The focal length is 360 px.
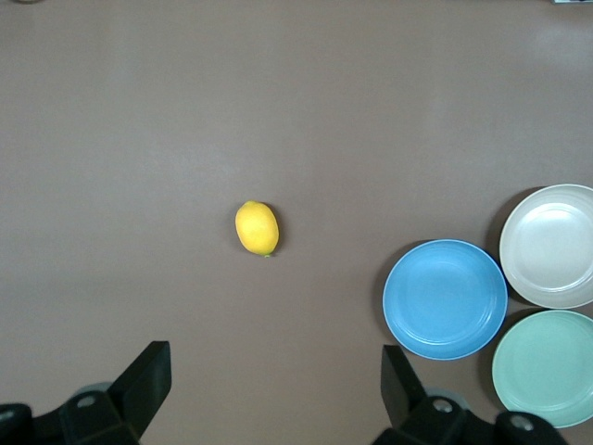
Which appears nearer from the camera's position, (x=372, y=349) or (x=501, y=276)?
(x=501, y=276)

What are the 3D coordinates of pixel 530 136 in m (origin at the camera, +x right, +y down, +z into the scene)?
(0.371, -0.144, 0.571)

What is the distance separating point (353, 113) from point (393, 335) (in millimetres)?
373

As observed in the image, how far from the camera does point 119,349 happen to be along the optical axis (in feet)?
2.058

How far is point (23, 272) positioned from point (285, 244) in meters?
0.464

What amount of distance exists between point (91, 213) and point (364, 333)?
0.509 meters

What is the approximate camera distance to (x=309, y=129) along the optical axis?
23.02 inches

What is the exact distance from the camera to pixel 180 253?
61.0 cm

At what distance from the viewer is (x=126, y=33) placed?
23.02 inches

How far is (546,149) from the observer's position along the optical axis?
57.2 cm

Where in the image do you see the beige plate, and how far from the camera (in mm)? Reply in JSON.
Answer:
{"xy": [551, 247], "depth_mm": 573}

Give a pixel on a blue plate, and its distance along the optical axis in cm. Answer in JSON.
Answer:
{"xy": [446, 299], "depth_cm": 58.7}

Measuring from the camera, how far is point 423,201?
58.6 cm

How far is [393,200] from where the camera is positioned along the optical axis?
0.588 metres

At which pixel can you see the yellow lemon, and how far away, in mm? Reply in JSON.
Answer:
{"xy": [258, 228], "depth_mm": 542}

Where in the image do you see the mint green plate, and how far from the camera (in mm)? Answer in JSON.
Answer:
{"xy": [546, 366], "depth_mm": 583}

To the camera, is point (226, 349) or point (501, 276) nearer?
point (501, 276)

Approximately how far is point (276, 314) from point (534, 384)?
17.33 inches

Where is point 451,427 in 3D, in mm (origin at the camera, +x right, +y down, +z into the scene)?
(41, 54, 95)

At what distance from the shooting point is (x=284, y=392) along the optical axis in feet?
2.034
